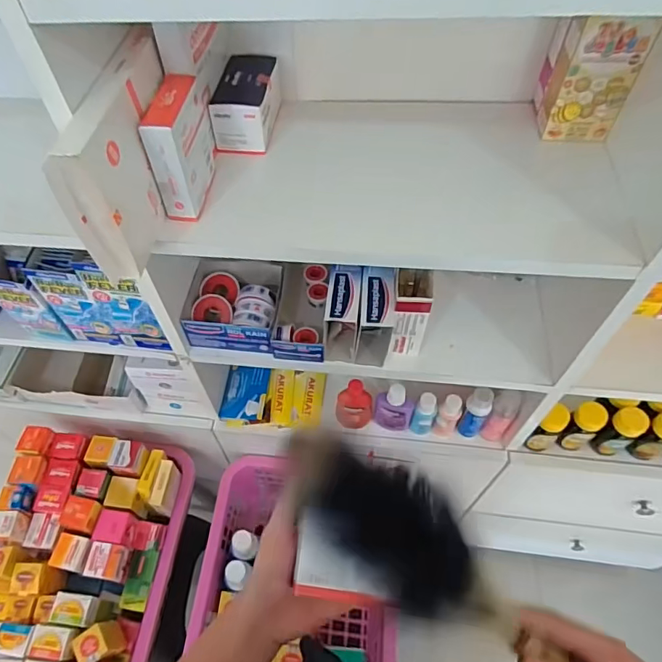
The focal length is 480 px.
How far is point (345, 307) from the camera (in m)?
0.601
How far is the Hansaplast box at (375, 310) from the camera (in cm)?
61.4
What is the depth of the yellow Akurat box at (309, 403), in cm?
85.3
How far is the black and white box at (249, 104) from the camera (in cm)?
55.1
